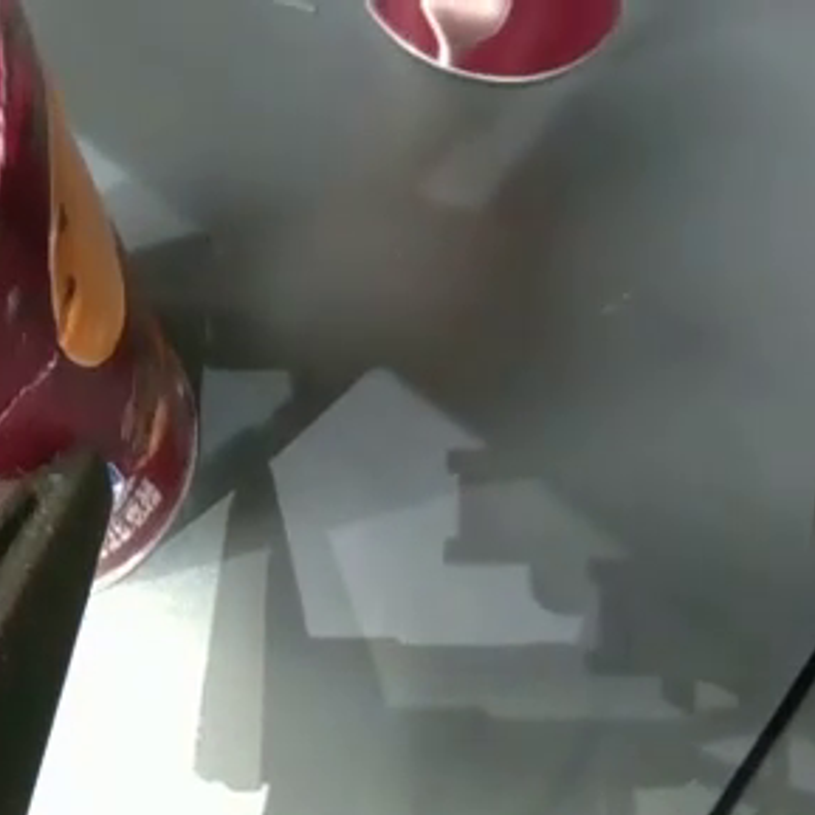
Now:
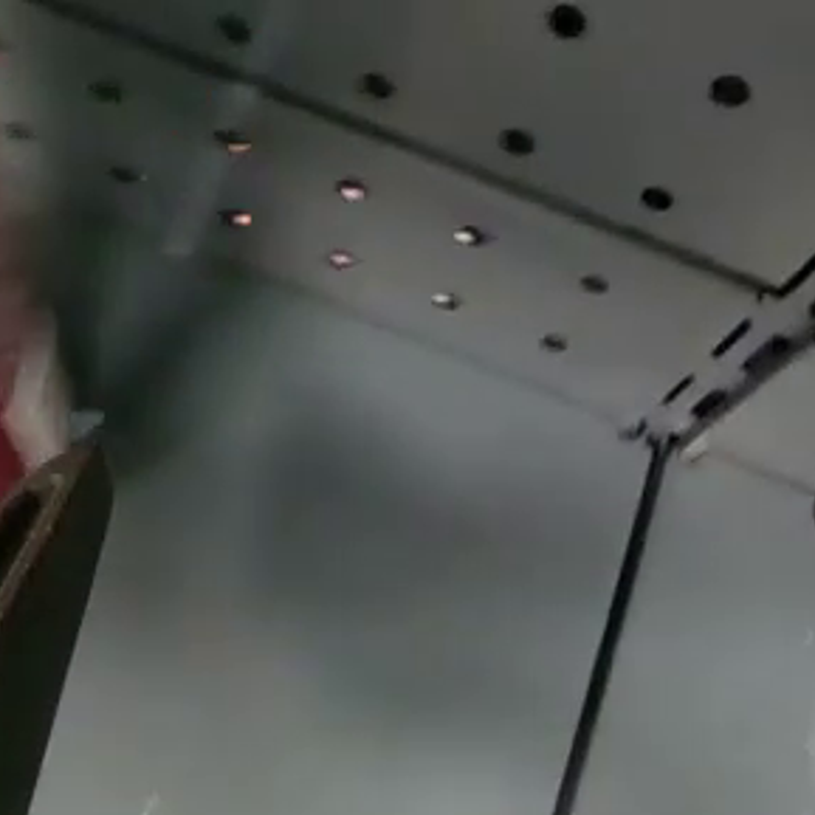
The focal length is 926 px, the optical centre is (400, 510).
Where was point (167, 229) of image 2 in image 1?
out of view
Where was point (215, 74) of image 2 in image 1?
out of view
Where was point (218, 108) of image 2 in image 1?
out of view
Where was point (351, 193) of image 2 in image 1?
out of view
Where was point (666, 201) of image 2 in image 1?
out of view
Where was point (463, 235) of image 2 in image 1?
out of view
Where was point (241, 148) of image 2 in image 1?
out of view
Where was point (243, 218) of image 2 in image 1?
out of view
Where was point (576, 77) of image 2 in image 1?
out of view
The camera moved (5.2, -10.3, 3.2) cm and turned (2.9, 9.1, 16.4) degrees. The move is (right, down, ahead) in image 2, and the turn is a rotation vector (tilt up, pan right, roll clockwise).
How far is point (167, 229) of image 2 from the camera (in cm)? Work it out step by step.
Same point in image 1: out of view, so can't triangulate
Estimated depth ≈ 19.9 cm
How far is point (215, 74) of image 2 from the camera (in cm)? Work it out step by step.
Same point in image 1: out of view, so can't triangulate
Estimated depth ≈ 15.3 cm
